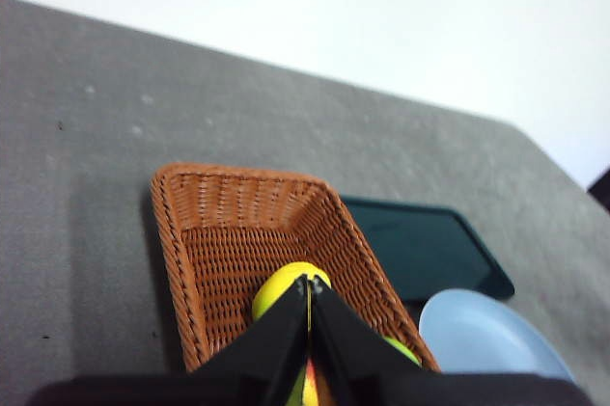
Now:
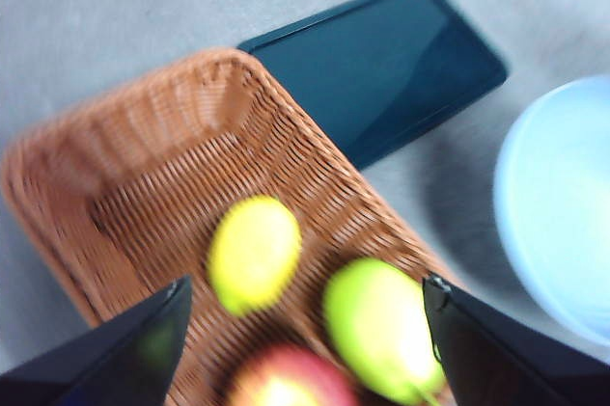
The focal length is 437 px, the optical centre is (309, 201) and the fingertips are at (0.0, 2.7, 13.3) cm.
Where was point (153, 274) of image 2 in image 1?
[207, 290]
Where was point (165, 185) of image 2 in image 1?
[238, 241]
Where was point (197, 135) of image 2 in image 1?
[272, 227]
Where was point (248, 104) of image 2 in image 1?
[318, 218]
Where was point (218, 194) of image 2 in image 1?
[274, 265]
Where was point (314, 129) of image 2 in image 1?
[364, 243]
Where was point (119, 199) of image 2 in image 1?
[204, 233]
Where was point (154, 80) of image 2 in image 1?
[267, 173]
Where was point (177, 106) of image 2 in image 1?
[271, 199]
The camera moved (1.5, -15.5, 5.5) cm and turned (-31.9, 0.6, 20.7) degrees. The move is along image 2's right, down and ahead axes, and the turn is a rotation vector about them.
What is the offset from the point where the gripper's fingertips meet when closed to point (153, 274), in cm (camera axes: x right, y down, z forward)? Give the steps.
Match in image 1: (207, 290)
Lens distortion: small
Corrected for the turn = (207, 290) rotated by (31.9, -0.6, -20.7) degrees = (194, 78)
Shift in y = 78 - 274 = -196 px
Pixels from centre = 78 - 201 = -123 px
Depth = (focal length * move down - pixels from centre * move ahead) / shift = (437 * (-15.5) - (-123) * 5.5) / (-196) = (-6773.5 - (-676.5)) / (-196) = -6097 / (-196) = 31.1 cm
Right of the camera = (x - centre x) * depth / focal length = (153 - 309) * 31.1 / 437 = -11.1 cm
Down from the camera = (y - centre y) * depth / focal length = (274 - 201) * 31.1 / 437 = 5.2 cm
From the fingertips = (right, down, depth) - fingertips = (-11.1, 5.2, 31.1) - (0.0, 2.7, 13.3) = (-11.1, 2.5, 17.8) cm
Between the fingers? no
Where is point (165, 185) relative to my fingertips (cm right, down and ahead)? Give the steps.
Match in image 1: (238, 241)
Lens distortion: small
Corrected for the turn = (238, 241) rotated by (31.9, -0.6, -20.7) degrees = (200, 15)
Shift in y = 15 - 185 = -170 px
Pixels from centre = 15 - 201 = -186 px
Depth = (focal length * move down - pixels from centre * move ahead) / shift = (437 * (-15.5) - (-186) * 5.5) / (-170) = (-6773.5 - (-1023)) / (-170) = -5750.5 / (-170) = 33.8 cm
Right of the camera = (x - centre x) * depth / focal length = (165 - 309) * 33.8 / 437 = -11.1 cm
Down from the camera = (y - centre y) * depth / focal length = (185 - 201) * 33.8 / 437 = -1.2 cm
From the fingertips = (right, down, depth) - fingertips = (-11.1, -1.2, 33.8) - (0.0, 2.7, 13.3) = (-11.1, -3.9, 20.5) cm
Between the fingers? no
